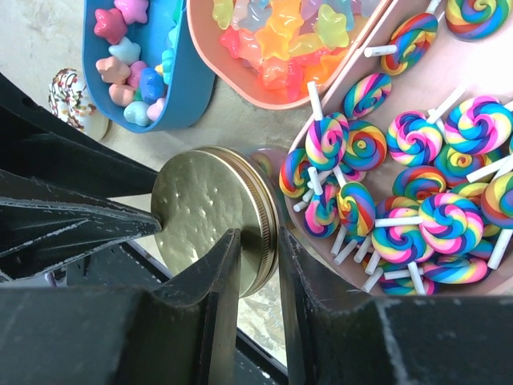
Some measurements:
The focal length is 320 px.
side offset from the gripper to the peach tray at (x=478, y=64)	0.094 meters right.
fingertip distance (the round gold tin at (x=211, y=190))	0.033 meters.
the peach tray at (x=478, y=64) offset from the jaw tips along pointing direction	0.047 meters.
